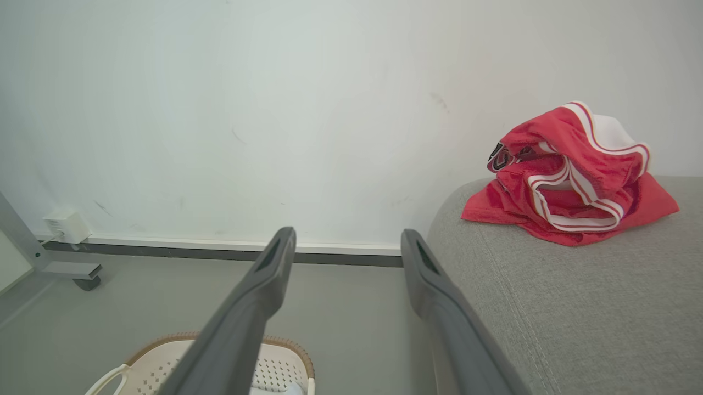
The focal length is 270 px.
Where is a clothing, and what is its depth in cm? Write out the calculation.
Position in the image: (574, 190)
Edges: (531, 119), (583, 244)
Size in the image = √((583 − 531)² + (244 − 119)²) = 135 px
Real size ≈ 13.9 cm
Distance from the camera = focal length × real size / size in the image = 270 × 13.9 / 135 = 27.8 cm
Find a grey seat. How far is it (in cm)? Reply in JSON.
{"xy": [589, 309], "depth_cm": 20.9}
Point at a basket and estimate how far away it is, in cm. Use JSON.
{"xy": [284, 364], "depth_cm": 43.2}
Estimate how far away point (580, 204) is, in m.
0.272
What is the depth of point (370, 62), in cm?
47.8
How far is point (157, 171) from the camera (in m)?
0.661
